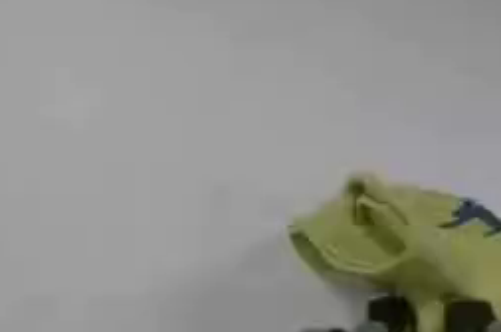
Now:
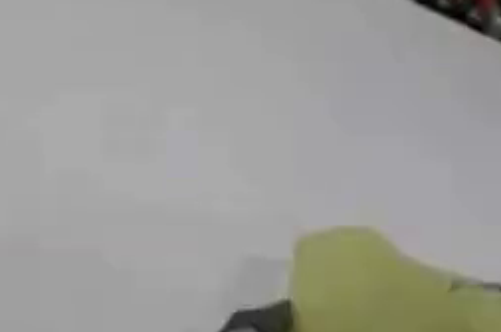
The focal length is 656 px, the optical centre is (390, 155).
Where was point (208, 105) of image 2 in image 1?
[147, 13]
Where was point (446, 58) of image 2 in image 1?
out of view
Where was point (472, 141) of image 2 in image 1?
[418, 30]
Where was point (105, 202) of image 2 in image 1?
[40, 75]
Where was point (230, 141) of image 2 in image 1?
[165, 35]
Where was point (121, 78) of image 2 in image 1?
out of view
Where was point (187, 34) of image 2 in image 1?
out of view
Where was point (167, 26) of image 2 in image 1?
out of view
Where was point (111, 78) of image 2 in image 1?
out of view
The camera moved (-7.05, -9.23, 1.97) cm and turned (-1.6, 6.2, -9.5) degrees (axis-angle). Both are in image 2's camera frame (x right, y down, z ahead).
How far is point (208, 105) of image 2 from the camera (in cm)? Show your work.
Same point in image 1: (147, 13)
Lens distortion: small
With the camera's turn undone = (147, 13) rotated by (1.6, -6.2, 9.5) degrees = (91, -60)
Shift in y = -60 − 105 = -165 px
Pixels from centre = -60 − 155 = -215 px
Depth = (focal length × move down − pixels from centre × move ahead) / shift = (656 × (-9.23) − (-215) × 1.97) / (-165) = (-6054.88 − (-423.55)) / (-165) = -5631.33 / (-165) = 34.1 cm
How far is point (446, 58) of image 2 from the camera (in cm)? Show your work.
Same point in image 1: out of view, so can't triangulate
Depth by eye ≈ 53.4 cm
